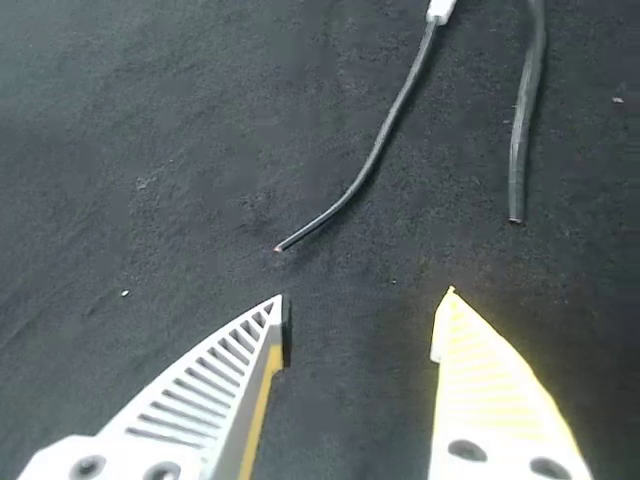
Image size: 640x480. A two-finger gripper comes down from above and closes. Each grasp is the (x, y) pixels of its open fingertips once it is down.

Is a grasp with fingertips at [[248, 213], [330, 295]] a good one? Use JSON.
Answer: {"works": true}

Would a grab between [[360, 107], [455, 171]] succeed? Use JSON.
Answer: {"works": false, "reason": "misses"}

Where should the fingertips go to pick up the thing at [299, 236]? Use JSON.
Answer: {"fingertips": [[294, 213], [323, 253]]}

